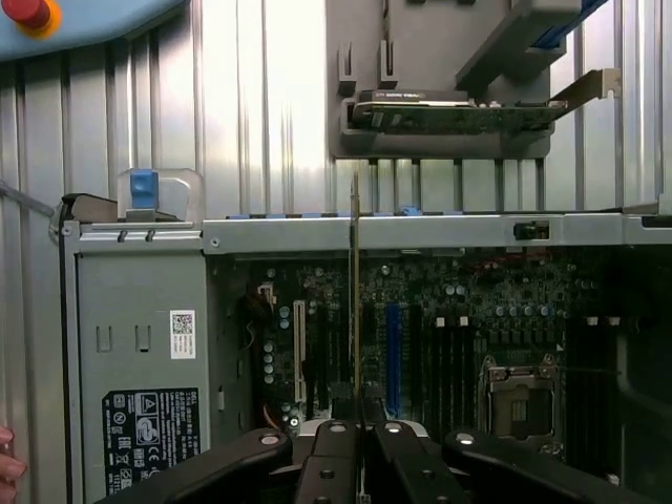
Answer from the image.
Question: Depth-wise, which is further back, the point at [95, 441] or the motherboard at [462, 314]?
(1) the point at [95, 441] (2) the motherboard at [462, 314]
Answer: 2

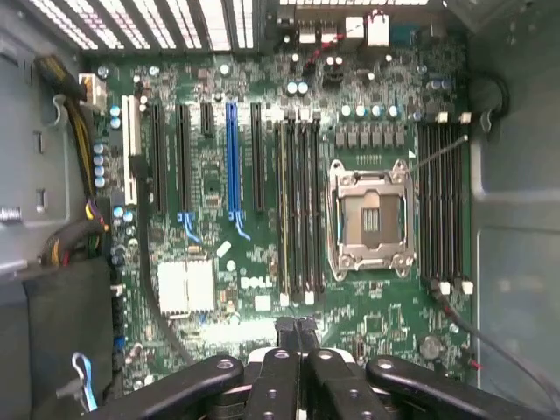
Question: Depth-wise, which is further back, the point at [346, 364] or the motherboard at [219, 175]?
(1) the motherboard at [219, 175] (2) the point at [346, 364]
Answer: 1

